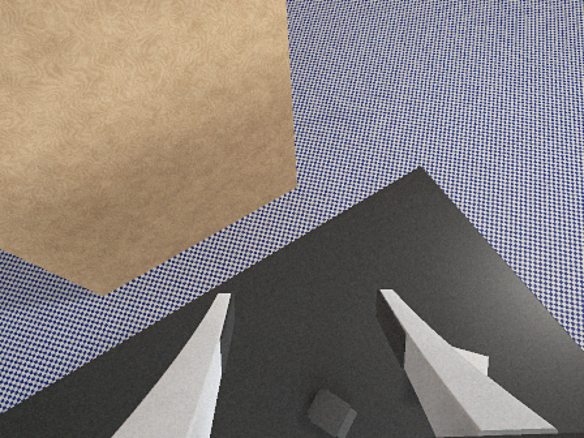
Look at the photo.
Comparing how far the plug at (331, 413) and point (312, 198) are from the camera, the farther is point (312, 198).
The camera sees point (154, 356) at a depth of 425 mm.
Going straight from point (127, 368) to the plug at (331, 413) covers 212 mm.
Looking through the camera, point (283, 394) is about 406 mm away.
